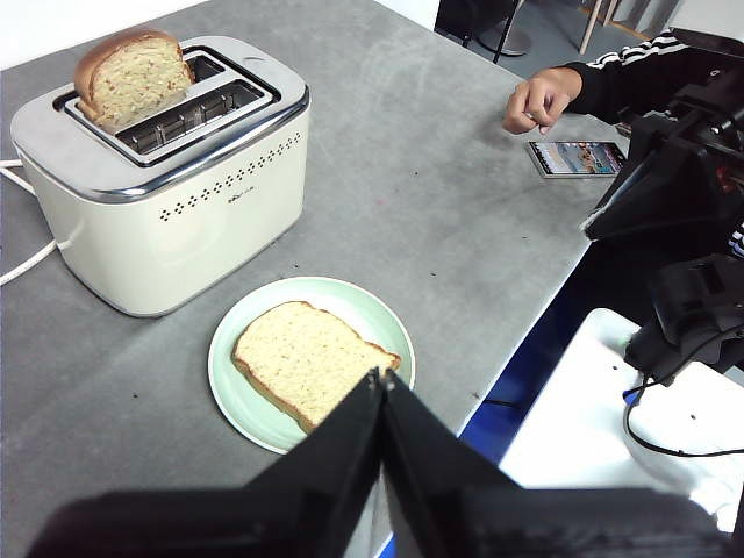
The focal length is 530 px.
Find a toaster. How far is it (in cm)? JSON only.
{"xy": [158, 206], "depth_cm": 42.1}
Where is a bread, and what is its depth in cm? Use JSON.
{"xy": [298, 353], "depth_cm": 52.1}
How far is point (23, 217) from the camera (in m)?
0.594
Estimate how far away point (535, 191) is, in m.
0.773
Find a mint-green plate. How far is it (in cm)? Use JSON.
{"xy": [257, 419], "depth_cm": 48.6}
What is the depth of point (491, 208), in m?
0.733
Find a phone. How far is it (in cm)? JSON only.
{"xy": [559, 159], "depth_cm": 82.6}
